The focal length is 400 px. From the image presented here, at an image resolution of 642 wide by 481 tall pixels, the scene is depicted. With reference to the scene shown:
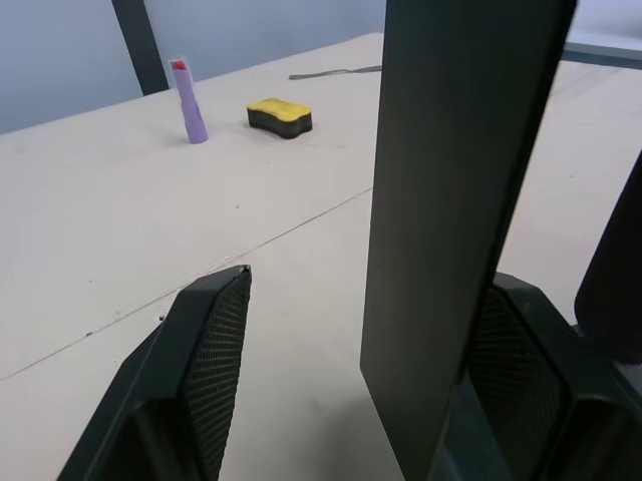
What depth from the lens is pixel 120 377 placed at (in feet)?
0.20

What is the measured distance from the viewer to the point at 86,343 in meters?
0.20

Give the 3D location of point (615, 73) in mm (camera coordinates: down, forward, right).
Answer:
(-201, 469, 361)

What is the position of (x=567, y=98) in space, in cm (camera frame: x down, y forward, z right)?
(-15.1, 41.6, 26.7)

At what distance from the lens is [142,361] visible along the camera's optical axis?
61 millimetres

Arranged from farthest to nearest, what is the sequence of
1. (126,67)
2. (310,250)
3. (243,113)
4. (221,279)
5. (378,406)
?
(126,67) > (243,113) > (310,250) > (378,406) > (221,279)

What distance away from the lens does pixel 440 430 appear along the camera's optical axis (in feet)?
0.27

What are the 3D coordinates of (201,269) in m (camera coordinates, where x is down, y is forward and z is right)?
(0.018, 0.238, -0.071)

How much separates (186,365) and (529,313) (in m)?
0.06

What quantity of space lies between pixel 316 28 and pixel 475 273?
86.4cm

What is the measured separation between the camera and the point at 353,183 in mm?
304

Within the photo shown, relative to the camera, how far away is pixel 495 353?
0.07 m

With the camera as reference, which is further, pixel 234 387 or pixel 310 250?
pixel 310 250

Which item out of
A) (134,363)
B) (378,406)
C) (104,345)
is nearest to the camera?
(134,363)

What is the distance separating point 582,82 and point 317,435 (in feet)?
1.66

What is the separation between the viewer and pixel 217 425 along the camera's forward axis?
69 mm

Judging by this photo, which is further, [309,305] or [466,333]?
[309,305]

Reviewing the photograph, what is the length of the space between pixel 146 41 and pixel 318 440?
0.67 metres

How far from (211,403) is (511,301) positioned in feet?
0.18

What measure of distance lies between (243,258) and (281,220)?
0.140 ft

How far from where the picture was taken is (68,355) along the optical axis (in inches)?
7.64

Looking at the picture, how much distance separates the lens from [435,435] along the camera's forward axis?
8.3cm

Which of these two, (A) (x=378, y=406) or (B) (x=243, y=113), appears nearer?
(A) (x=378, y=406)
